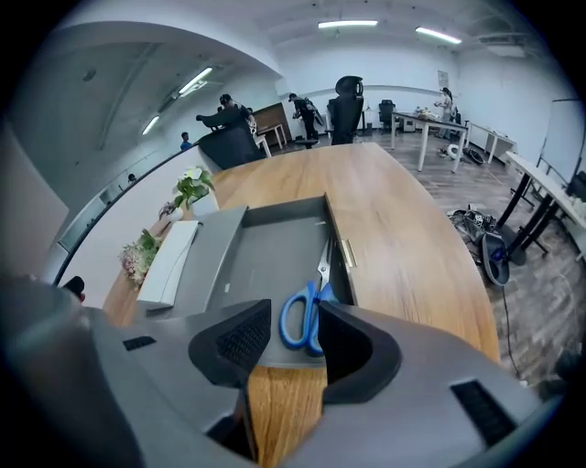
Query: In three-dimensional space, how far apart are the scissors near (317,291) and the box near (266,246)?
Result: 0.112 meters
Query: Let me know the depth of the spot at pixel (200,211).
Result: 0.310 meters
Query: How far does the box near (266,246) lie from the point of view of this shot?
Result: 0.228 meters
